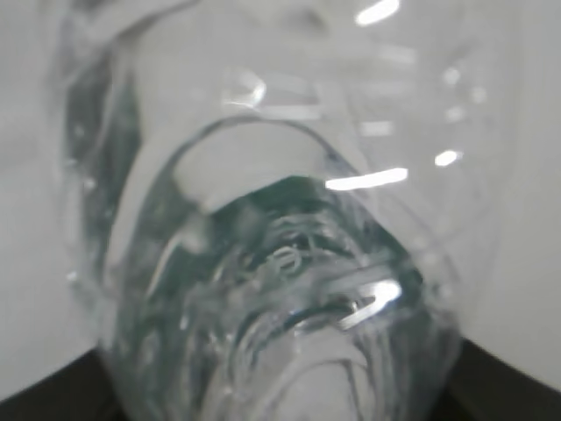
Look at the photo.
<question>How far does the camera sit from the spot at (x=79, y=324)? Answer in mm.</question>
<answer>265 millimeters</answer>
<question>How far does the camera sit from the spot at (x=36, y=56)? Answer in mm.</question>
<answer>268 millimeters</answer>
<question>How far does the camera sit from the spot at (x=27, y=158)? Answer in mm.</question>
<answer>257 millimeters</answer>
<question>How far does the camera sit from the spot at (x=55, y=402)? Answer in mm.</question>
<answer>63 millimeters</answer>
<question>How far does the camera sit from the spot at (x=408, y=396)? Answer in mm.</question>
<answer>84 millimeters</answer>
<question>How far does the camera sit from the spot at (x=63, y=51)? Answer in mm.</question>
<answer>281 millimeters</answer>
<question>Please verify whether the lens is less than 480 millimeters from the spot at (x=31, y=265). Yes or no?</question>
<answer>yes</answer>
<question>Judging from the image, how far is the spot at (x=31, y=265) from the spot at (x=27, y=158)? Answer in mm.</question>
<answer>63 millimeters</answer>
